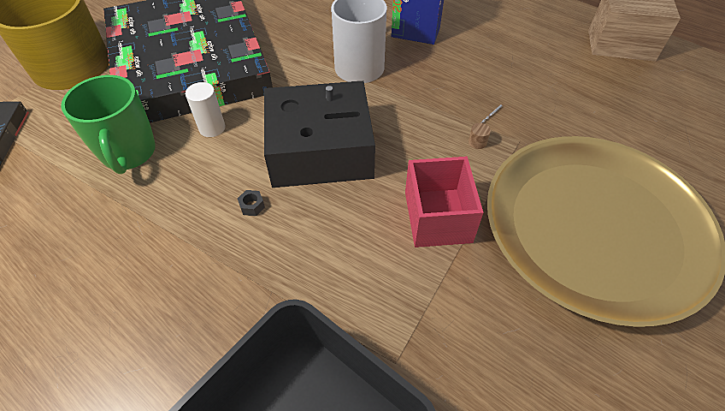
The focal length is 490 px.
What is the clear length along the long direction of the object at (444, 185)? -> ~0.066 metres
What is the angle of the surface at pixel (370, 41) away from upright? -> ~0°
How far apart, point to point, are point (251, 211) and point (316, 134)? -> ~0.112 metres
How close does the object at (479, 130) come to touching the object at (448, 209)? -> ~0.070 metres
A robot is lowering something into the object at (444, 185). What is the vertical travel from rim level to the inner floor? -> ~0.052 metres
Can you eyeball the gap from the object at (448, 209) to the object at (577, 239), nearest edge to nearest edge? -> ~0.016 metres
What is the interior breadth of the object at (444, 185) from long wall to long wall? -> ~0.055 metres
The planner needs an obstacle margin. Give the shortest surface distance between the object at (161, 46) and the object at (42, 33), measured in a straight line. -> ~0.008 metres
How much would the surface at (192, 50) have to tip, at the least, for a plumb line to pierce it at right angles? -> ~0°
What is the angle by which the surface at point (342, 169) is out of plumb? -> ~0°
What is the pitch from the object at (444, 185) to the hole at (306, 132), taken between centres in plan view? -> ~0.165 metres
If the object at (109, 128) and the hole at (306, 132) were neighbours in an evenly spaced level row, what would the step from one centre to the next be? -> ~0.231 metres
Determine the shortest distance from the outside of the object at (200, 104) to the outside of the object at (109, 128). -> ~0.050 metres
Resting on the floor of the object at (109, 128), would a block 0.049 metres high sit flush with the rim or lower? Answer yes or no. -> yes
